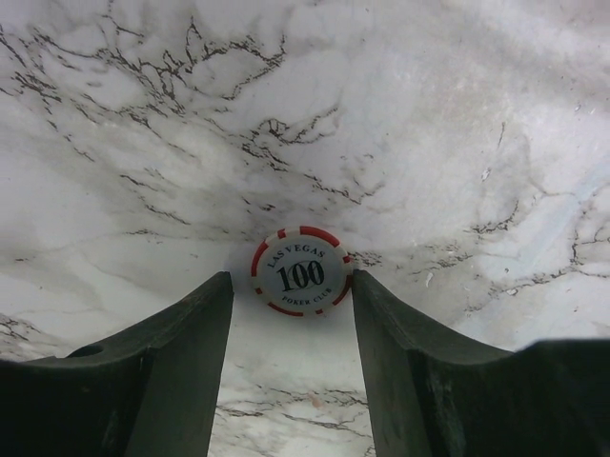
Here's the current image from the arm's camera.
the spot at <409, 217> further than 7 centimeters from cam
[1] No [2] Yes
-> [2] Yes
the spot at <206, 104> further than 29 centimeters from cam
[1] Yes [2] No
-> [2] No
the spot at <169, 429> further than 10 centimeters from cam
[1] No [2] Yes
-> [1] No
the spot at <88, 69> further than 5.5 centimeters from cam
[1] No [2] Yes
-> [2] Yes
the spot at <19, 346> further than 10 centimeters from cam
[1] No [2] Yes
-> [2] Yes
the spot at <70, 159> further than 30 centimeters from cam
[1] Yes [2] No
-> [2] No
